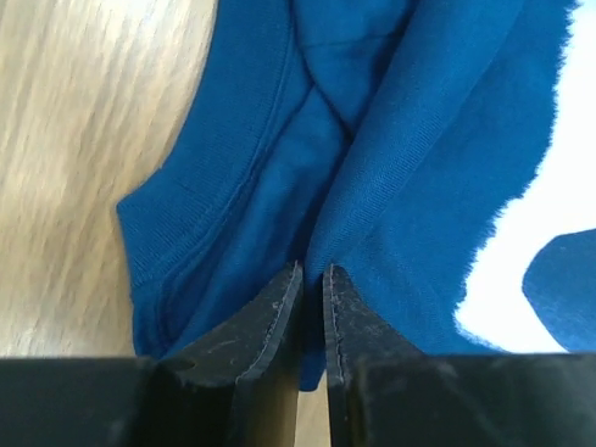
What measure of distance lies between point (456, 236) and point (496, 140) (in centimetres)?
3.5

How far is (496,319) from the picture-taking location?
170 mm

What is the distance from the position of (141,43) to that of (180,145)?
30 mm

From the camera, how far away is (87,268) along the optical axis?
0.141 metres

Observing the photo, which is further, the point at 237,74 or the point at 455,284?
the point at 455,284

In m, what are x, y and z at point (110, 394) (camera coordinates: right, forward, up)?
(-0.015, 0.040, -0.014)

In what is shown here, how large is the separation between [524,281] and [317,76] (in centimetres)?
10.5

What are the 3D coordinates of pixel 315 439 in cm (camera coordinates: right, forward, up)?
(0.6, 17.6, -8.0)

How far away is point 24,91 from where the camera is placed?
12.8 cm

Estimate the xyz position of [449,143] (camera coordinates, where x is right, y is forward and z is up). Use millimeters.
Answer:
(50, 153, 26)

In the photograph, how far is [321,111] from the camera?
0.472ft

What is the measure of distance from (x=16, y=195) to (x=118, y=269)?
3.3cm

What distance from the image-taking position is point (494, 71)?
0.152 m

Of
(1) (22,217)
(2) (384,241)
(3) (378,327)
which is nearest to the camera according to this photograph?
(3) (378,327)

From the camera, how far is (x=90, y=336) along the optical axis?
0.145 meters

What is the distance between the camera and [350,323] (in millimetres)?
94

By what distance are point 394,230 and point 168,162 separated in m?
0.073

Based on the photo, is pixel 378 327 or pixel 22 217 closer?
pixel 378 327

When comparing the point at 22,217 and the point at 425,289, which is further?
the point at 425,289

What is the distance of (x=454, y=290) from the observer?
0.165 m

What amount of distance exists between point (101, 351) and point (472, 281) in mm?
123

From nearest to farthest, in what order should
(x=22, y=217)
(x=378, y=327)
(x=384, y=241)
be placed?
(x=378, y=327) → (x=22, y=217) → (x=384, y=241)

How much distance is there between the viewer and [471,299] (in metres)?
0.167
